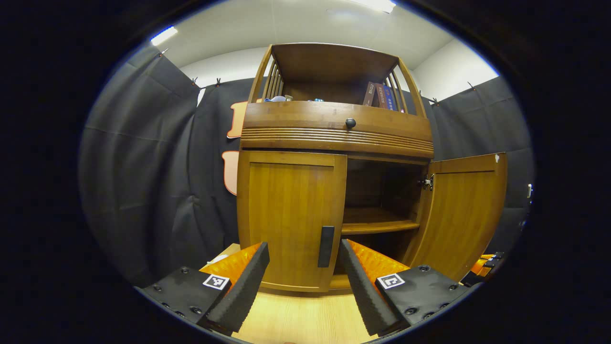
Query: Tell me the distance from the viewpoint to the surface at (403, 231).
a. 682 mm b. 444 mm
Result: b.
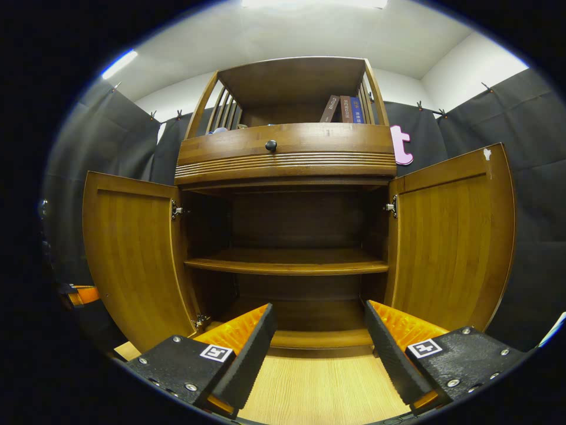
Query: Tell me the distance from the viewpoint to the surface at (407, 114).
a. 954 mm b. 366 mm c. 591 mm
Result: a.
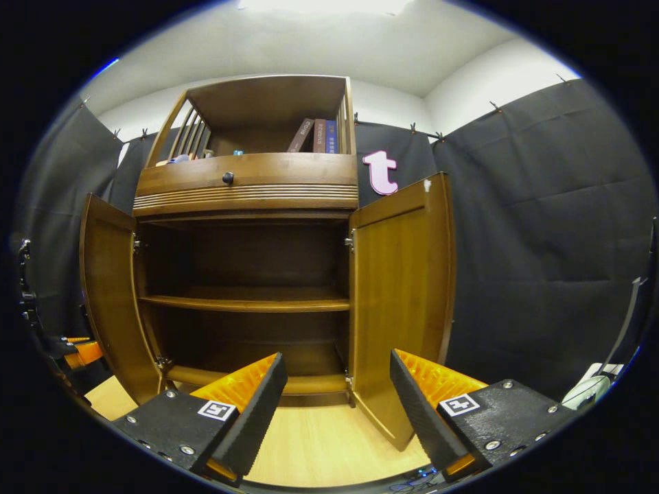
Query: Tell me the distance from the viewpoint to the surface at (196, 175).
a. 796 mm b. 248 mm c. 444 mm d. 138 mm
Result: c.
